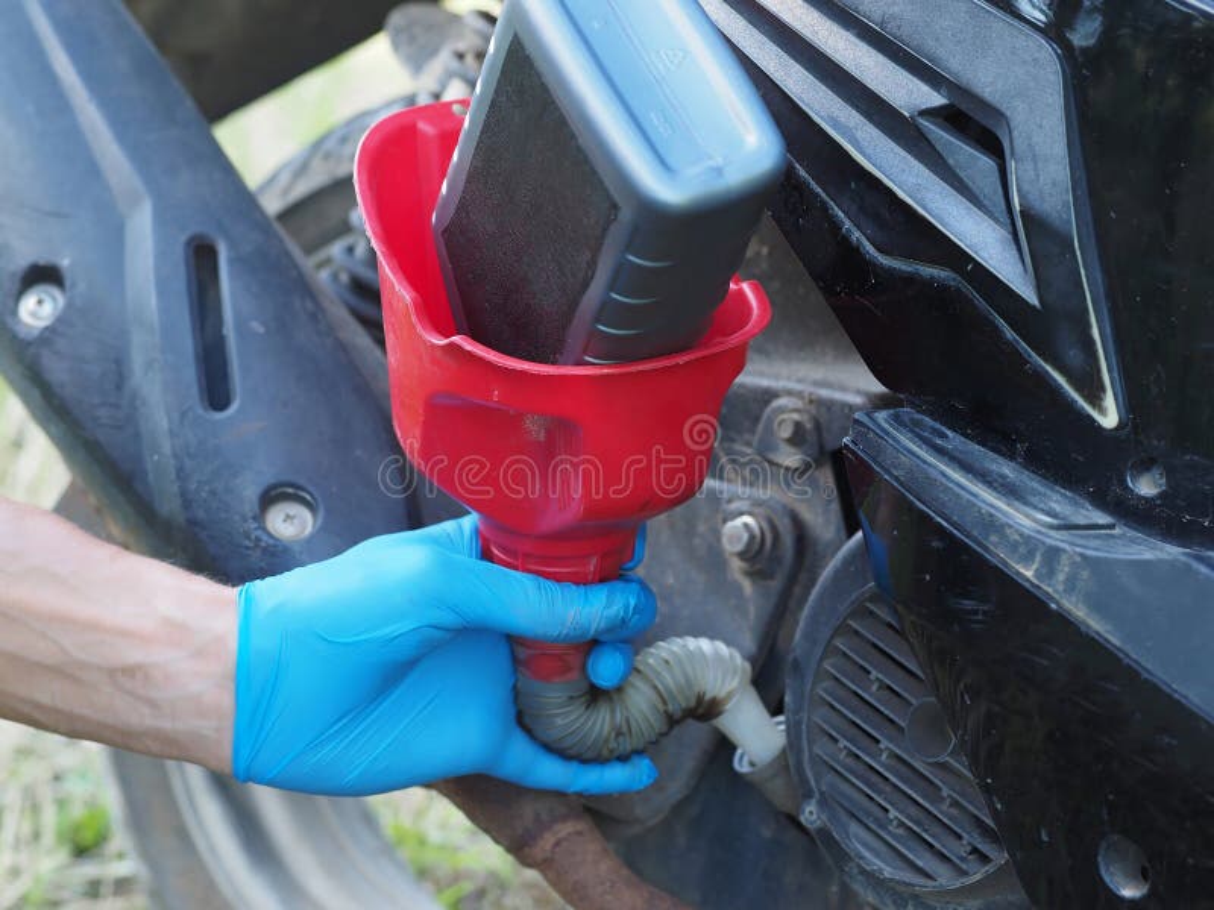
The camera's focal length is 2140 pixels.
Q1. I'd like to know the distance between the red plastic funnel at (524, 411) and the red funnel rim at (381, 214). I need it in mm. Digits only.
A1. 115

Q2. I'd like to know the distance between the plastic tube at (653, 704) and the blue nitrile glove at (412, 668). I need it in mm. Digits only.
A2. 98

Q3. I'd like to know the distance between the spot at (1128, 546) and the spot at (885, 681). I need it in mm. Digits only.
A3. 163

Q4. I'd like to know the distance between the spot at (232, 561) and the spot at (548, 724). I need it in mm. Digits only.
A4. 154

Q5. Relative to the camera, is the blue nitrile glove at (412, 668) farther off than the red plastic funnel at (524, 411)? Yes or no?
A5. yes

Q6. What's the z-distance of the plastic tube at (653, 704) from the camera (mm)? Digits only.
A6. 838

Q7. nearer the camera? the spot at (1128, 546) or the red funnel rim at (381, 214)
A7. spot at (1128, 546)

